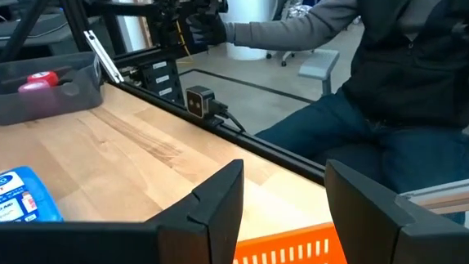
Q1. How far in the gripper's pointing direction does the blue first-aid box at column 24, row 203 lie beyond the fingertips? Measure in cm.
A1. 12.7cm.

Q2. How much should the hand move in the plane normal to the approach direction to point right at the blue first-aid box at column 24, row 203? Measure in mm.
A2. Left 250mm and down 110mm.

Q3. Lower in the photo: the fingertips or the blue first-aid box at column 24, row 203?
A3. The blue first-aid box at column 24, row 203.

